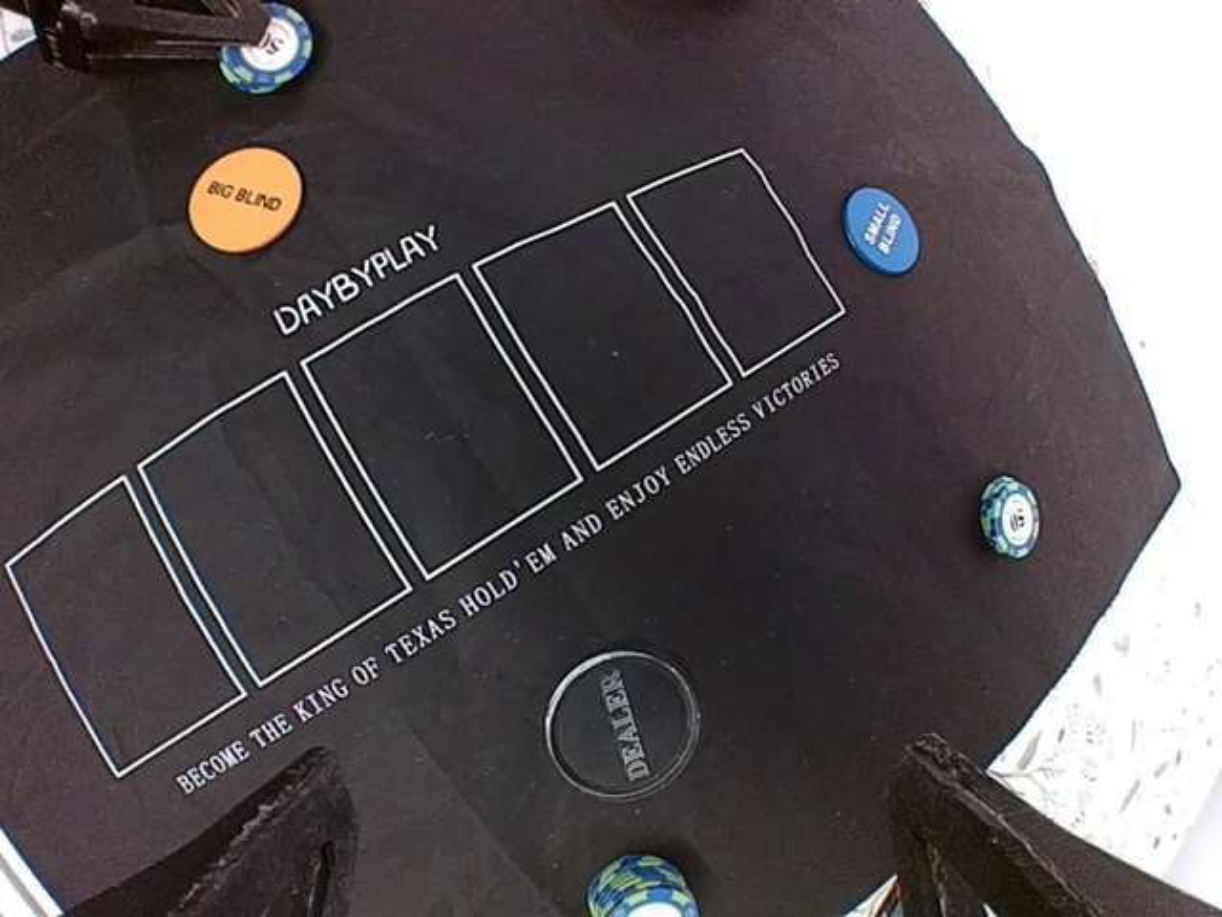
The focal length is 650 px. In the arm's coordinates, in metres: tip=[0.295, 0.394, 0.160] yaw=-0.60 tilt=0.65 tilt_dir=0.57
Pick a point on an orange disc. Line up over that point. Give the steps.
Orange disc: pixel (249, 195)
Spot straight below the gripper: (509, 656)
Gap right in the image ≈ -0.112 m
Gap up in the image ≈ 0.179 m
Image right, in the arm's axes = (cos(yaw), sin(yaw)) = (cos(-0.60), sin(-0.60)) = (0.825, -0.565)
Image up, in the arm's axes = (-sin(yaw), cos(yaw)) = (0.565, 0.825)
Move = gap right × image right + gap up × image up = -0.112 × (0.825, -0.565) + 0.179 × (0.565, 0.825) = (0.009, 0.211) m
Target = tip + move = (0.295, 0.394) + (0.009, 0.211) = (0.304, 0.605) m
Length of the move = √(0.009² + 0.211²) = 0.211 m
Lined up before moving (within 0.02 m)? 0.211 ≥ 0.02, so no
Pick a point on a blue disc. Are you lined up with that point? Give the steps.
Blue disc: pixel (881, 228)
Spot straight below the gripper: (509, 656)
Gap right in the image ≈ 0.189 m
Gap up in the image ≈ 0.197 m
Image right, in the arm's axes = (cos(yaw), sin(yaw)) = (cos(-0.60), sin(-0.60)) = (0.825, -0.565)
Image up, in the arm's axes = (-sin(yaw), cos(yaw)) = (0.565, 0.825)
Move = gap right × image right + gap up × image up = 0.189 × (0.825, -0.565) + 0.197 × (0.565, 0.825) = (0.267, 0.056) m
Target = tip + move = (0.295, 0.394) + (0.267, 0.056) = (0.562, 0.450) m
Length of the move = √(0.267² + 0.056²) = 0.273 m
Lined up (within 0.02 m)? 0.273 ≥ 0.02, so no
